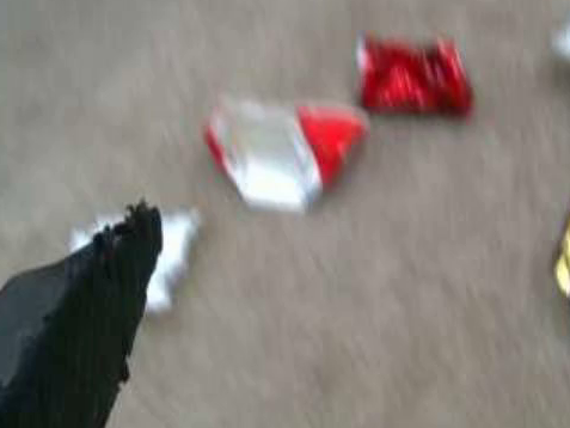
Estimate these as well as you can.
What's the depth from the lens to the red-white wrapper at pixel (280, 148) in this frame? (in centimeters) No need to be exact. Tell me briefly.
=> Maybe 53 cm.
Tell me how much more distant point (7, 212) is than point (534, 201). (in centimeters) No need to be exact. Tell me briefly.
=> 11 cm more distance.
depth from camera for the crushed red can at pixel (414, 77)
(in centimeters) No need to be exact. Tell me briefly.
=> About 56 cm.
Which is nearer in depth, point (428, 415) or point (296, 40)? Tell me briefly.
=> Point (428, 415), by the look of it.
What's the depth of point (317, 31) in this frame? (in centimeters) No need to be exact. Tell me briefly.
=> Close to 70 cm.
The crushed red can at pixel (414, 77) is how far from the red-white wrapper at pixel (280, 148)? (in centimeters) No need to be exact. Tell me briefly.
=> Around 15 cm, point to point.
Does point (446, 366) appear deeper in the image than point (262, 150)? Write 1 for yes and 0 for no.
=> 0
